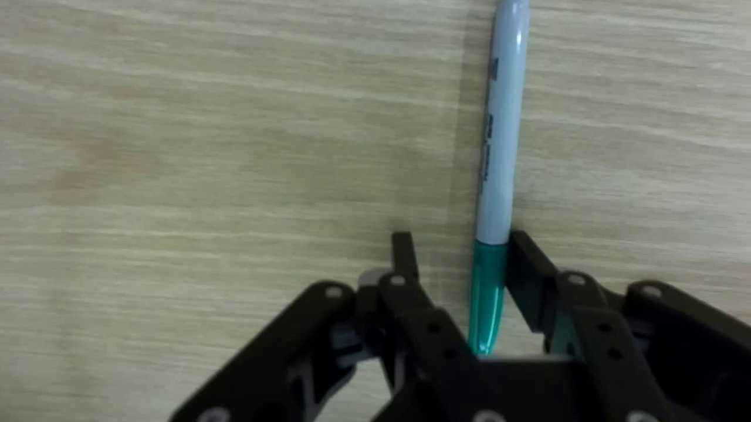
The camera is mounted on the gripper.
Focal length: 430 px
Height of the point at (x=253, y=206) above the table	0.0 cm.
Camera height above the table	15.7 cm.
